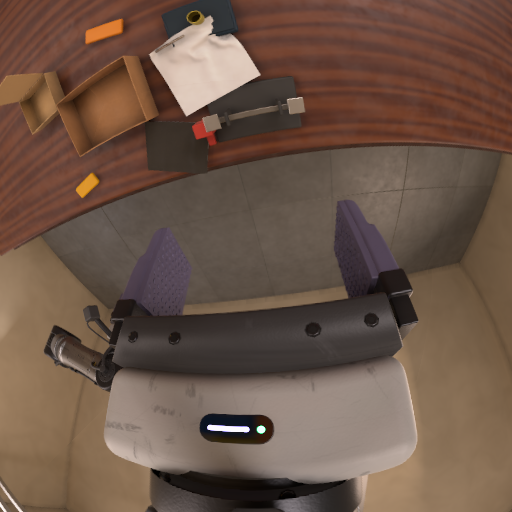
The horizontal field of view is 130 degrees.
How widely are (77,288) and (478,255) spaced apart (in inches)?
189.37

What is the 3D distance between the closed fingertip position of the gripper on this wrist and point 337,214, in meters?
0.049

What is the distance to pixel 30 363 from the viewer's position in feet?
4.207

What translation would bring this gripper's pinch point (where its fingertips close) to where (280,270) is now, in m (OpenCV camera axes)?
(0.227, 0.145, 1.935)

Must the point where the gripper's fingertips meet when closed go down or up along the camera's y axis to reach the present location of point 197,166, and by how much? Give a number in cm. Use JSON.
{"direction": "up", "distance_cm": 20.7}

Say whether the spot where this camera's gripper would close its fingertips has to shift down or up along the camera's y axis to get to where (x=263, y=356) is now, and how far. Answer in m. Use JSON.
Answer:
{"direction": "down", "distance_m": 0.038}

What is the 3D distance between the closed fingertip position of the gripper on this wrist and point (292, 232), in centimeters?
165.0

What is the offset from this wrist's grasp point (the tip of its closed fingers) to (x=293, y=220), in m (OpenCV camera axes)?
(0.283, -0.257, 1.532)

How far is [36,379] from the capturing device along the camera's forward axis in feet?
4.208

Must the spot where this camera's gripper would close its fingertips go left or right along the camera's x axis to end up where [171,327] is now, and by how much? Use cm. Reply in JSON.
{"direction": "left", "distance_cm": 2.8}

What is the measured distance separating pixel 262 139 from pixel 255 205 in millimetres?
1113

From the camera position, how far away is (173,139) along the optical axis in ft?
1.488

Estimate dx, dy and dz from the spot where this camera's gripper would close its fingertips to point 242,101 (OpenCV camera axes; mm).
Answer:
(-28, -311, 260)

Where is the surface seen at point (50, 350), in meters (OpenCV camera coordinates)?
(-0.540, 0.249, 0.377)

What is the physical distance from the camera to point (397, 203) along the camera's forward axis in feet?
4.939

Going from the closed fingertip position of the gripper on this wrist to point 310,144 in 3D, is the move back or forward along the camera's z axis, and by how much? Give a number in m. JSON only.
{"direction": "forward", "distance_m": 0.338}

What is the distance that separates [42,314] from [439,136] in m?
3.243

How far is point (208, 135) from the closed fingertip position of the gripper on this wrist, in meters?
0.360

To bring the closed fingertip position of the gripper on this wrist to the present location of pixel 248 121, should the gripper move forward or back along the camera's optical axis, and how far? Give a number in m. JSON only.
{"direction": "forward", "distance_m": 0.293}

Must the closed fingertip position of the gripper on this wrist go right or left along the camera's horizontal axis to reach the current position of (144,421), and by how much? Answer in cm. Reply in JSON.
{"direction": "left", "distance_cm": 3.2}
